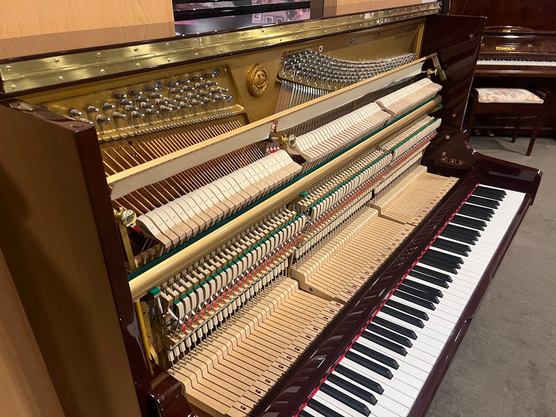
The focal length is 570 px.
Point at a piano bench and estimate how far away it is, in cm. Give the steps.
Pixel: (509, 106)
Endpoints: (472, 100), (542, 112)
Span in pixels = sqrt((542 - 472)^2 + (112 - 100)^2) = 71 px
Actual span: about 52.1 cm
Depth = focal length * actual span / span in pixels = 570 * 52.1 / 71 = 418.3 cm
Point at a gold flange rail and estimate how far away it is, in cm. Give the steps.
Pixel: (263, 208)
Endpoints: (131, 292), (439, 99)
Span in pixels = sqrt((439 - 131)^2 + (292 - 99)^2) = 363 px
Actual span: about 93.8 cm
Depth = focal length * actual span / span in pixels = 570 * 93.8 / 363 = 147.3 cm
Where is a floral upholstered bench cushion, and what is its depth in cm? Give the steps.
Pixel: (507, 96)
Endpoints: (477, 93), (541, 99)
Span in pixels = sqrt((541 - 477)^2 + (99 - 93)^2) = 64 px
Actual span: about 47.5 cm
Depth = focal length * actual span / span in pixels = 570 * 47.5 / 64 = 423.0 cm
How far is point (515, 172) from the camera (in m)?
2.413
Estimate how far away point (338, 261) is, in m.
1.908
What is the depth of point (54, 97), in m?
1.209
